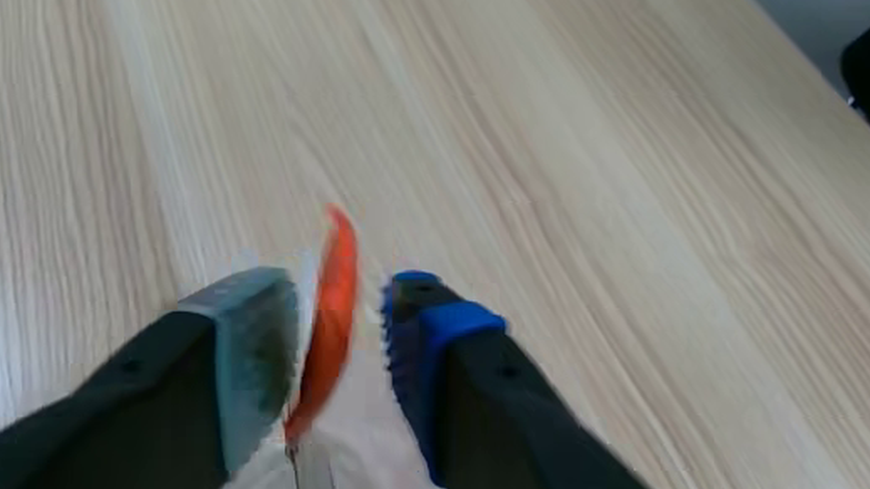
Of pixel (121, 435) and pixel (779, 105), pixel (779, 105) is lower.
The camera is 284 millimetres above the tabletop.
